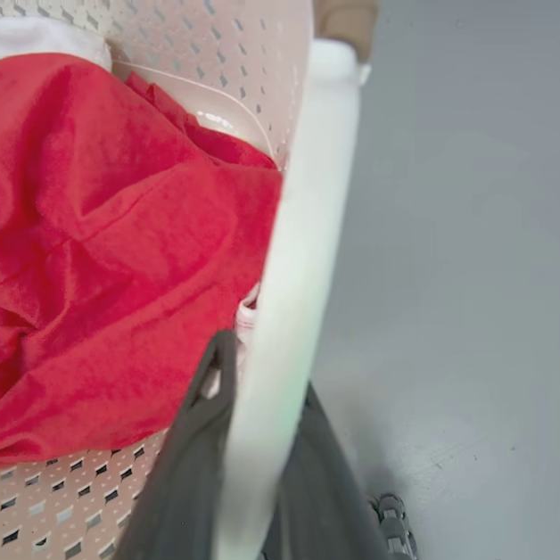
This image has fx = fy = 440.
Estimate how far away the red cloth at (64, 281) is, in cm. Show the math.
True size ≈ 18.7 cm
Edges: (26, 55), (92, 448)
Size in pixels = sqrt((92 - 26)^2 + (448 - 55)^2) = 399 px
Depth = focal length * true size / size in pixels = 440 * 18.7 / 399 = 20.6 cm
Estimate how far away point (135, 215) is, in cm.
18.6
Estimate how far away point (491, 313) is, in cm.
40.2
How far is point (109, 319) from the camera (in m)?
0.20
